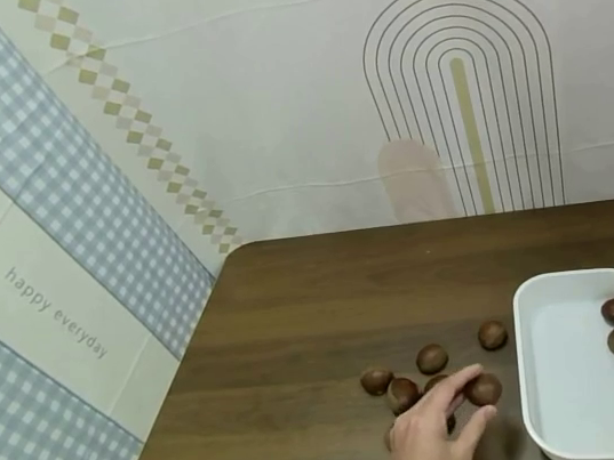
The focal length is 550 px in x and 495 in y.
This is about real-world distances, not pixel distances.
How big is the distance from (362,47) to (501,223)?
377 millimetres

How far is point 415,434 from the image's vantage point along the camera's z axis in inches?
19.22

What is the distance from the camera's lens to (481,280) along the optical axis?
75.7 centimetres

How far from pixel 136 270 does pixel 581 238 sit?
24.16 inches

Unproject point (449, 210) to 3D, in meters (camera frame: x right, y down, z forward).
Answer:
(0.225, -0.034, 0.860)

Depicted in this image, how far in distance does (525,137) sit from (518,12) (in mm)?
205

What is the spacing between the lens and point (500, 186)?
799 mm

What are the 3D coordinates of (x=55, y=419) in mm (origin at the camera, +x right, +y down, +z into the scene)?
(-240, 207, 648)

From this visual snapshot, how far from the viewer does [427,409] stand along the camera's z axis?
19.53 inches

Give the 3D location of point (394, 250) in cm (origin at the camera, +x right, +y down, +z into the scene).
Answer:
(13.7, 3.7, 86.4)

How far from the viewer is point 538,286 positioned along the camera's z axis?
64.9cm

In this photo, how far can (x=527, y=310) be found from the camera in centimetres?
65.9

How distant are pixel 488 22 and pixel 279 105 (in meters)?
0.31

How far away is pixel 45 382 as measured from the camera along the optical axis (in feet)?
2.11

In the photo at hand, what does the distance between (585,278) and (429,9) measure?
41.5 cm

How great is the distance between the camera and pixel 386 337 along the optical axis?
0.75 meters

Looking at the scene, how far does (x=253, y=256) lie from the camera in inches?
37.84
